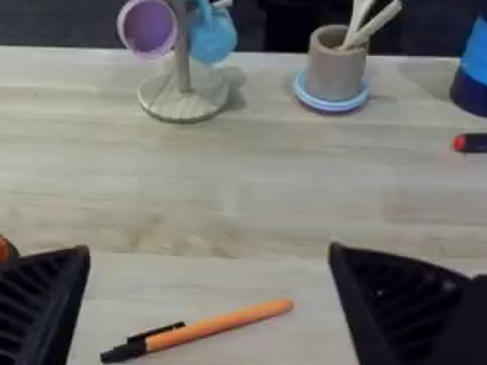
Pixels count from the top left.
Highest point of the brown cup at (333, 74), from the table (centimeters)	6.9
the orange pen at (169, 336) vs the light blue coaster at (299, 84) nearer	orange pen
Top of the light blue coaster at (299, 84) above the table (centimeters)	1.6
